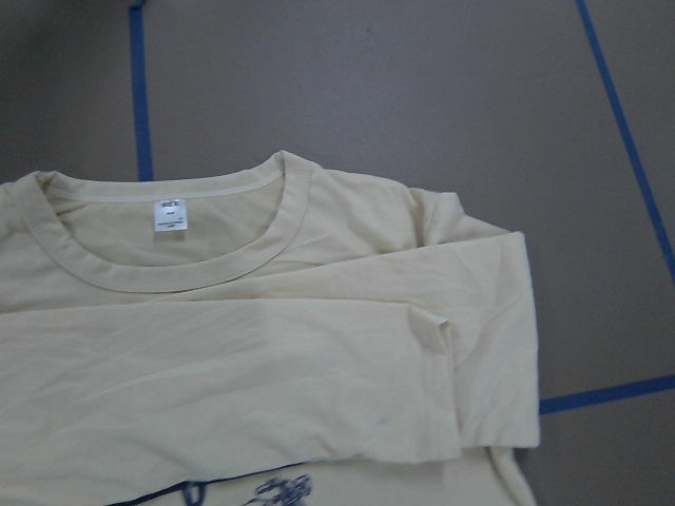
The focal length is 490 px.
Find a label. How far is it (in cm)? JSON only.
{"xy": [170, 211], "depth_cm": 33.6}
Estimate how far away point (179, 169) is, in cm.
34.9
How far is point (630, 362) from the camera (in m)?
0.36
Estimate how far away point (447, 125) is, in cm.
39.9
